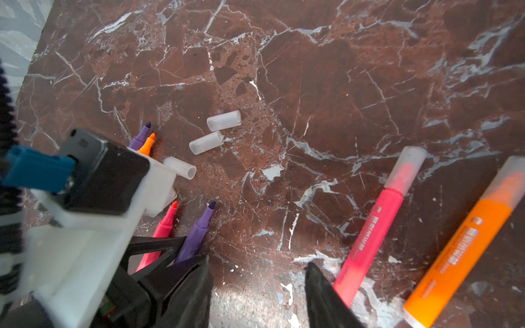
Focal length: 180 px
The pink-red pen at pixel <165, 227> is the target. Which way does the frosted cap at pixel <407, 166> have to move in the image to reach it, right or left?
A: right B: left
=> B
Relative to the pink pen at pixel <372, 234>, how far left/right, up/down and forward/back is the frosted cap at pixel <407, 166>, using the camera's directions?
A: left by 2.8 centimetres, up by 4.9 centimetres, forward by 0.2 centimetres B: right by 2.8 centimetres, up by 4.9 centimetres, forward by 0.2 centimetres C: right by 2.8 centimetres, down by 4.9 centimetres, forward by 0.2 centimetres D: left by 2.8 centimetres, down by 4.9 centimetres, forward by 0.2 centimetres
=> B
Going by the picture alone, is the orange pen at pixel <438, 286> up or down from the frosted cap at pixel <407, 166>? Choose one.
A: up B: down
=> B
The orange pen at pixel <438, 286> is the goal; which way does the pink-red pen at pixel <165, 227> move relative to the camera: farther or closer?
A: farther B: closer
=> B
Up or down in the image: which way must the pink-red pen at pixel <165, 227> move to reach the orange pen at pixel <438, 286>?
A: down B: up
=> A
